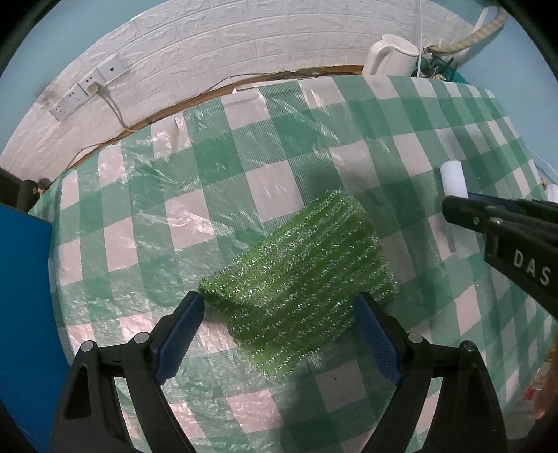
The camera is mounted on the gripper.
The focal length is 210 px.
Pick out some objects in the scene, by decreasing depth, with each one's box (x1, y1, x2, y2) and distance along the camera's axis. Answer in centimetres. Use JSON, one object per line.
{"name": "green checkered tablecloth", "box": [33, 76, 553, 453], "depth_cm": 12.9}
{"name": "green scrubbing cloth", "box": [199, 191, 395, 378], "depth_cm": 11.3}

